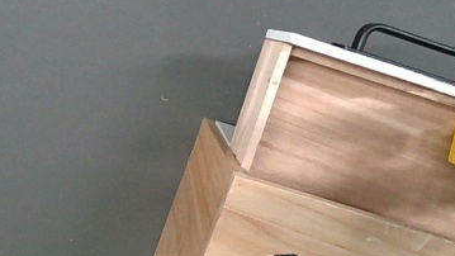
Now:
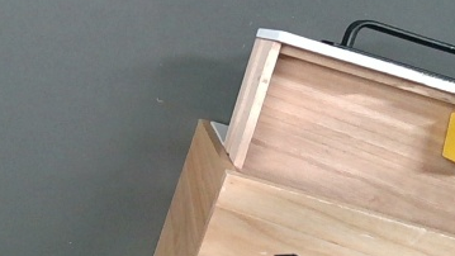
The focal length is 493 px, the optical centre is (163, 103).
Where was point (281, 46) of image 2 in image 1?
[292, 48]
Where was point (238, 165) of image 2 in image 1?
[246, 167]
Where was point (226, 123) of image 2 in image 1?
[232, 123]
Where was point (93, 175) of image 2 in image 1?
[95, 172]
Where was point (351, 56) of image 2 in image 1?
[362, 59]
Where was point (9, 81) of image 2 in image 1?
[12, 76]
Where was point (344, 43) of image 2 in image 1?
[354, 46]
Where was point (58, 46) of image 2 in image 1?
[63, 41]
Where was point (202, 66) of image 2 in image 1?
[207, 65]
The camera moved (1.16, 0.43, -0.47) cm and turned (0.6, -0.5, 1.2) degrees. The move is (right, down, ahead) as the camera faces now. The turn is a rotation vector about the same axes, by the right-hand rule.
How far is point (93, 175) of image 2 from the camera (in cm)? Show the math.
In image 1: (95, 172)
Lens distortion: small
With the camera's turn undone = (95, 172) rotated by (-0.6, 0.5, -1.2) degrees = (101, 179)
Disparity in x = 101 - 93 = 8 px, too small to triangulate
Depth ~ 63.5 cm
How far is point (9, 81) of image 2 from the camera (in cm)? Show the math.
In image 1: (12, 76)
Lens distortion: small
With the camera's turn undone = (12, 76) rotated by (-0.6, 0.5, -1.2) degrees = (16, 84)
Disparity in x = 16 - 9 = 7 px, too small to triangulate
Depth ~ 60.6 cm
